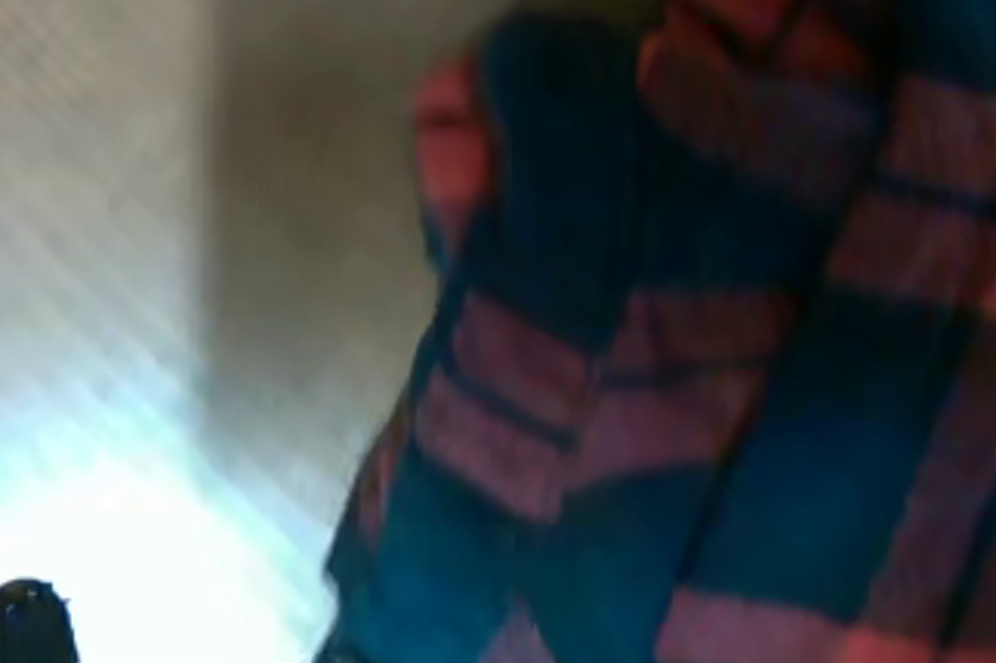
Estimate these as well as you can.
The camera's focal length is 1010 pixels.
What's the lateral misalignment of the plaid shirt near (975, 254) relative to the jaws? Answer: To be in line with the plaid shirt near (975, 254), the fingertips should slide 5.4 cm right.
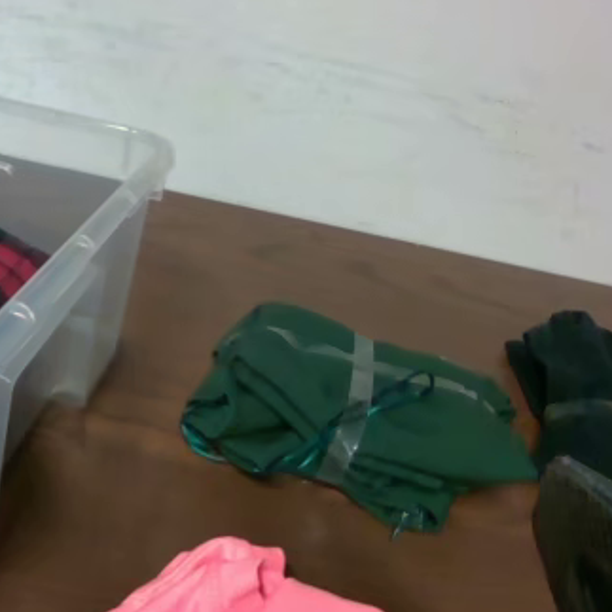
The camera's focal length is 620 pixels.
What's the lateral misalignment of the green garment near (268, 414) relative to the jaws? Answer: To be in line with the green garment near (268, 414), the fingertips should slide 1.8 cm right.
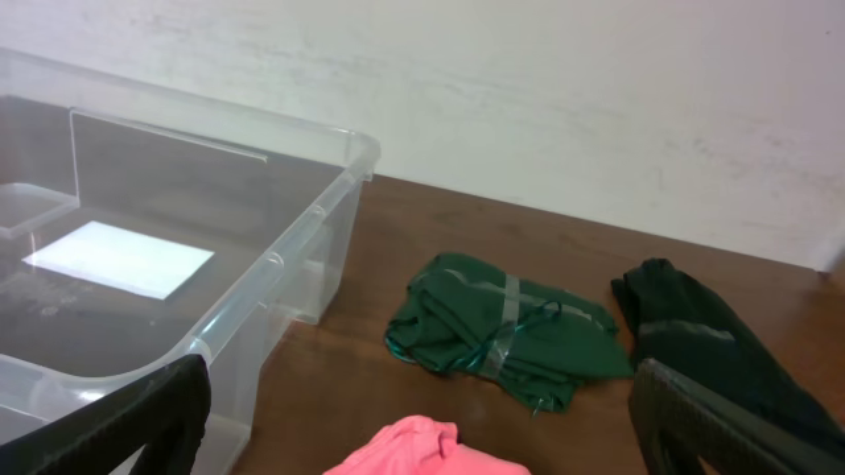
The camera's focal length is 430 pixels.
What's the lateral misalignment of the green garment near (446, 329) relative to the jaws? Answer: To be in line with the green garment near (446, 329), the fingertips should slide 2.0 cm right.
